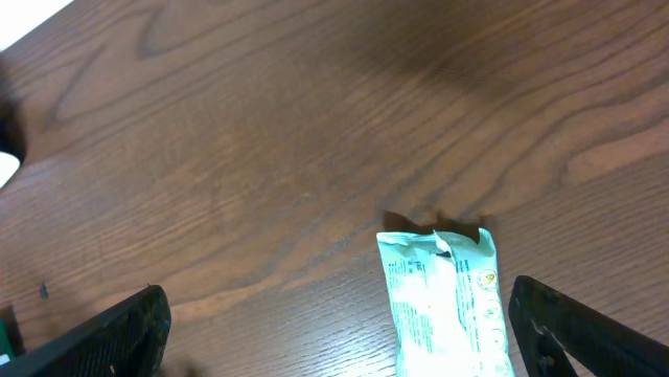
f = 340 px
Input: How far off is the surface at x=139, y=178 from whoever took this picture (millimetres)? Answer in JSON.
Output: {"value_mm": 317}
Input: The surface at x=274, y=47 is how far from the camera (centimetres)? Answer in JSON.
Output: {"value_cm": 28.4}
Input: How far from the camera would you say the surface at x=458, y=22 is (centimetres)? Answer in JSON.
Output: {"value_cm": 24.5}
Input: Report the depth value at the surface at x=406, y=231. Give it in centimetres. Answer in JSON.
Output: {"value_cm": 25.0}
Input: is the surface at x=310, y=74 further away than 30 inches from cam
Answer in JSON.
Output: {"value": false}
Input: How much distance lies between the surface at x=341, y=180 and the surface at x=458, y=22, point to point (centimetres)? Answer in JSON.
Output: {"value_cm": 14.4}
